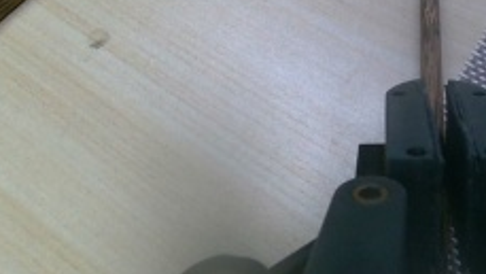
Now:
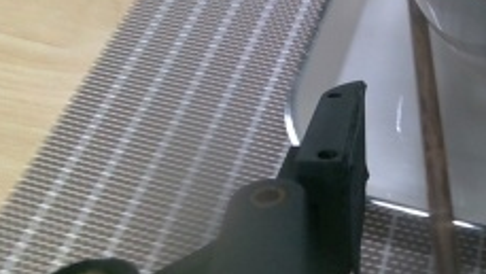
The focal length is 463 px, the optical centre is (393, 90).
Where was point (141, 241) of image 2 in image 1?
out of view
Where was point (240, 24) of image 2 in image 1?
out of view
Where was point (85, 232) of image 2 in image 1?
out of view
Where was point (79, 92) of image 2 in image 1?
out of view
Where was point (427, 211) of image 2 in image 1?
out of view
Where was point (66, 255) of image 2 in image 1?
out of view
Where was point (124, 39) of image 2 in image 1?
out of view
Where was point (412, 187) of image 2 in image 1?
out of view
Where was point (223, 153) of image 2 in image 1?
out of view
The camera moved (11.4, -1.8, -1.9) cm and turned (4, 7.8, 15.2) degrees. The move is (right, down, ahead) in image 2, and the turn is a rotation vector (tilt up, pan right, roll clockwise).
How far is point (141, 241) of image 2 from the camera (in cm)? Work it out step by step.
Match in image 1: out of view, so can't triangulate
Depth by eye ~ 13.1 cm
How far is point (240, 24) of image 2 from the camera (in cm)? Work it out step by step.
Match in image 1: out of view, so can't triangulate
Depth by eye ~ 16.7 cm
